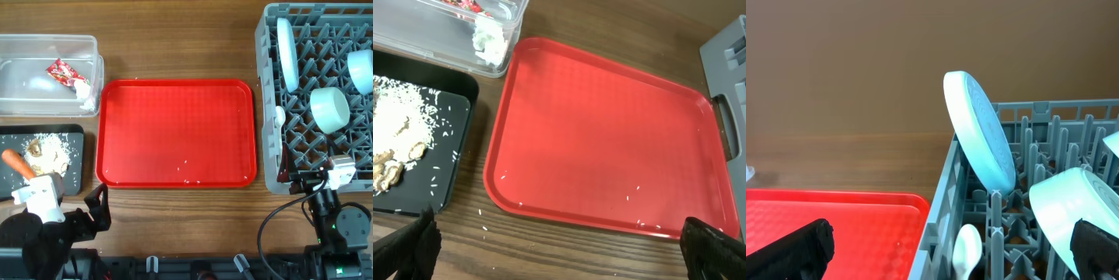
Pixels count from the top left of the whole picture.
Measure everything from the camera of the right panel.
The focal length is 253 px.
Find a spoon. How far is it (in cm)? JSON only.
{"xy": [966, 249], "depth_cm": 25.8}
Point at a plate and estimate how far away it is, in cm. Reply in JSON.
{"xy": [977, 133], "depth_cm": 26.6}
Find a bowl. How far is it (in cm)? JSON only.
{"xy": [1094, 210], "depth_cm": 18.7}
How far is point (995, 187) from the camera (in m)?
0.28
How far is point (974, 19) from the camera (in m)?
0.51
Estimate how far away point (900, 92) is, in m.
0.60
